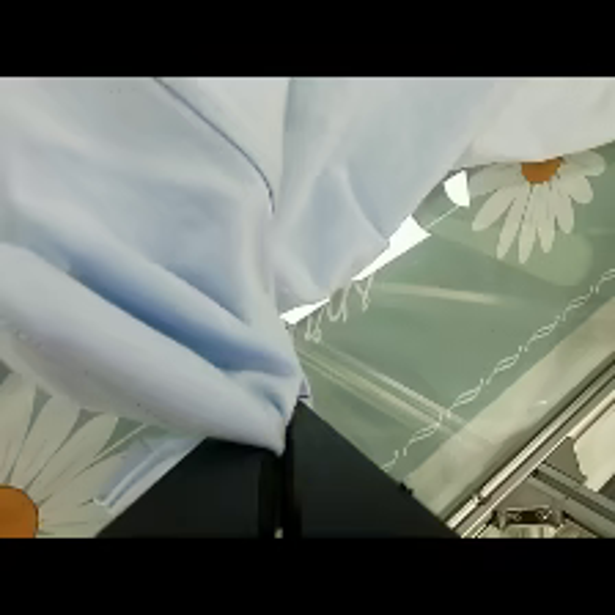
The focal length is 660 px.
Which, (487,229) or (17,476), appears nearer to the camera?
(17,476)

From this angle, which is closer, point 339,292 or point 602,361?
point 339,292

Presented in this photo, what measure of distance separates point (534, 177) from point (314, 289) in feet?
0.51

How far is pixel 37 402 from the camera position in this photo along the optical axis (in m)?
0.23

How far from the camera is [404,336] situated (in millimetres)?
332

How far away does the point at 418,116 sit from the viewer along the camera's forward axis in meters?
0.28

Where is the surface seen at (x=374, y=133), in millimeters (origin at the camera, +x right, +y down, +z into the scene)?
(36, -76, 270)

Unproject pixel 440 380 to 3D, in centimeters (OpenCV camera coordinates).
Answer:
(8.4, 3.4, 36.0)

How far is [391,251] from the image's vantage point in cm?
30.7

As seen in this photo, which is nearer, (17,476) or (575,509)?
(17,476)

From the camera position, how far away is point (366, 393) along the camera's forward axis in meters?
0.33

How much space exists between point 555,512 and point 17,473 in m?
0.32

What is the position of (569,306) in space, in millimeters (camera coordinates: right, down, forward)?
(177, -8, 413)

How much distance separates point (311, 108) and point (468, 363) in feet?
0.60

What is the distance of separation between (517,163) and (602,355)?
18.5cm

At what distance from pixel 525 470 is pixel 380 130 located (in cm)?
25.7

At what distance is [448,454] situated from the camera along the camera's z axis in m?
0.39

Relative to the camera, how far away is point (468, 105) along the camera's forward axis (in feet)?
0.94

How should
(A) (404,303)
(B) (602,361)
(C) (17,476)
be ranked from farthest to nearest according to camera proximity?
(B) (602,361), (A) (404,303), (C) (17,476)

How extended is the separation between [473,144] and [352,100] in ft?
0.24

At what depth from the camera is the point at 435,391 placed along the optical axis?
0.36 meters

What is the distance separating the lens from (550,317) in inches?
15.92

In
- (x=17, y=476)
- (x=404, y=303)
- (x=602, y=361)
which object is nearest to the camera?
(x=17, y=476)
